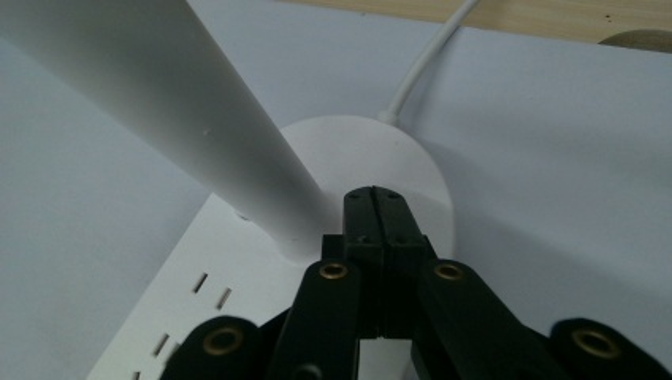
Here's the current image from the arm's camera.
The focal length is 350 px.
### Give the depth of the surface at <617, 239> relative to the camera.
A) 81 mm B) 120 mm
B) 120 mm

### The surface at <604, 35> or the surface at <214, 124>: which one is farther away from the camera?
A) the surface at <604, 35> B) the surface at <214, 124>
A) the surface at <604, 35>

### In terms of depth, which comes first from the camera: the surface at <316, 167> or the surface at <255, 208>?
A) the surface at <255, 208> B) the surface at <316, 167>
A) the surface at <255, 208>

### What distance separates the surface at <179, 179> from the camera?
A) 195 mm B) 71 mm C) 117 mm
A) 195 mm

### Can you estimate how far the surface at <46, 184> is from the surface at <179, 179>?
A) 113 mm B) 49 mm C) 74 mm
A) 113 mm

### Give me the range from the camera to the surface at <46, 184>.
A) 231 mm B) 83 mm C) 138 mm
A) 231 mm

